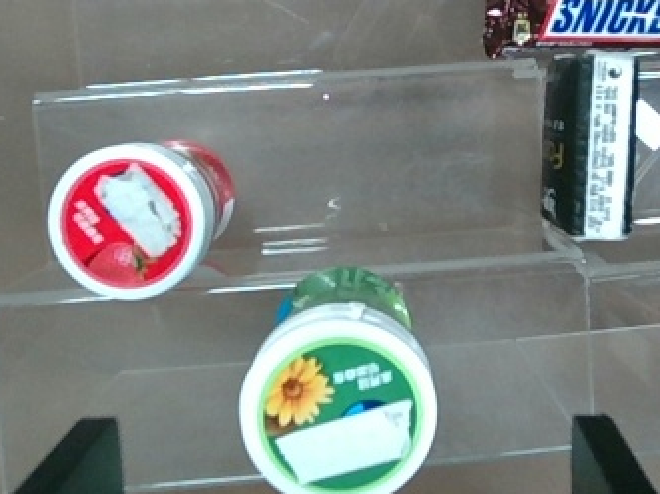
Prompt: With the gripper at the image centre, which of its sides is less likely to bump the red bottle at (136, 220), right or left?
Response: right

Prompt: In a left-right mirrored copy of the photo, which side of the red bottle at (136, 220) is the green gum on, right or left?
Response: left

